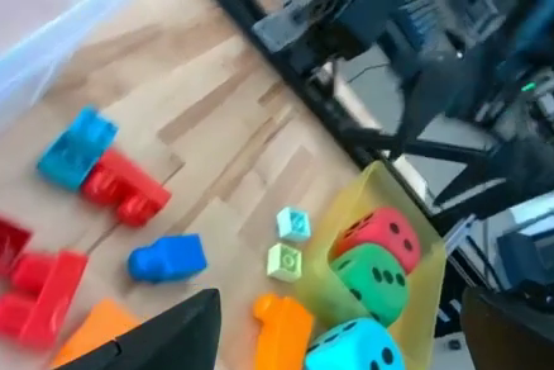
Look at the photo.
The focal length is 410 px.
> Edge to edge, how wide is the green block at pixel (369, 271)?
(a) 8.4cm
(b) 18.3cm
(a) 8.4cm
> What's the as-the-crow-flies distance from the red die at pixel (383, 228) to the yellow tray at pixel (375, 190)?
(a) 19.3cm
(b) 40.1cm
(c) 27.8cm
(a) 19.3cm
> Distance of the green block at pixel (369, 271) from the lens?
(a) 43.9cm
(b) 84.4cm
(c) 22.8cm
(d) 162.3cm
(a) 43.9cm
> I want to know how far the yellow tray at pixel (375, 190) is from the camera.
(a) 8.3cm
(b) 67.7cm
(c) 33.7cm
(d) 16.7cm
(b) 67.7cm
